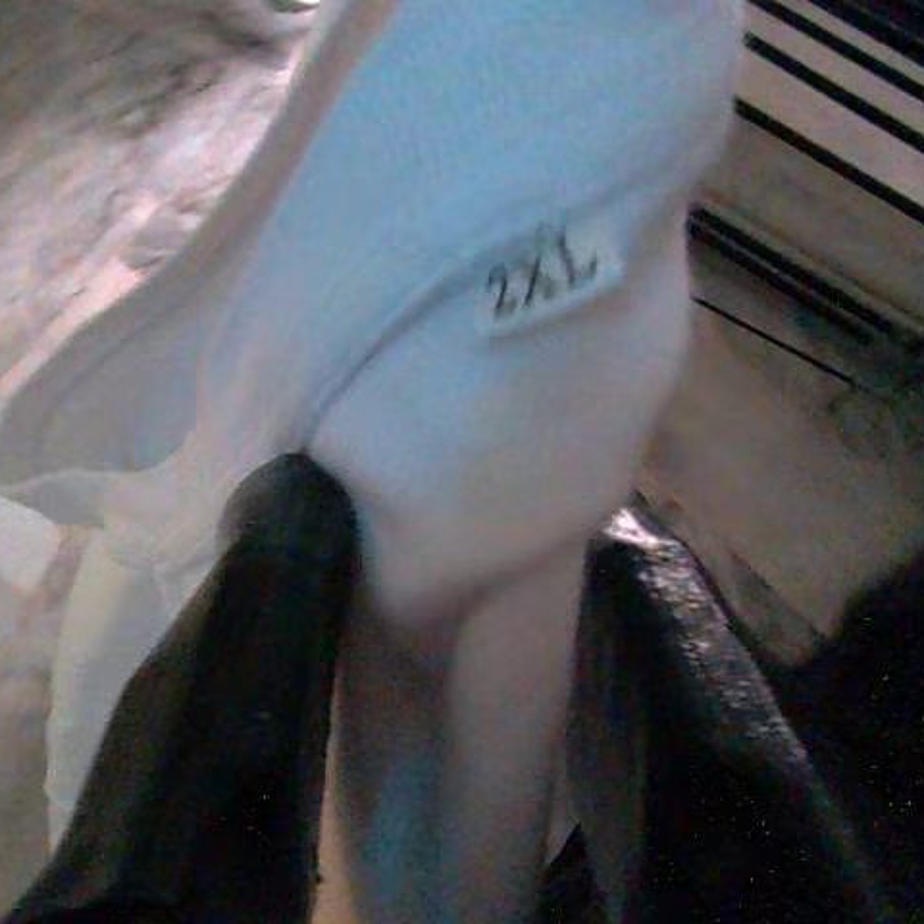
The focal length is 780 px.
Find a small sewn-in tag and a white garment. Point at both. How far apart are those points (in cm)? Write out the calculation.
Small sewn-in tag: pixel (566, 264), depth ≈ 6.9 cm
White garment: pixel (430, 297), depth ≈ 7.6 cm
Gap across the image ≈ 1.2 cm
Depth gap = 7.6 - 6.9 = 0.7 cm
Straight-line distance = √(gap across the image² + depth gap²) = √(1.2² + 0.7²) = 1.4 cm
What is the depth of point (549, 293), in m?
0.069
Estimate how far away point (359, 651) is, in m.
0.076
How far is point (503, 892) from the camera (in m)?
0.079
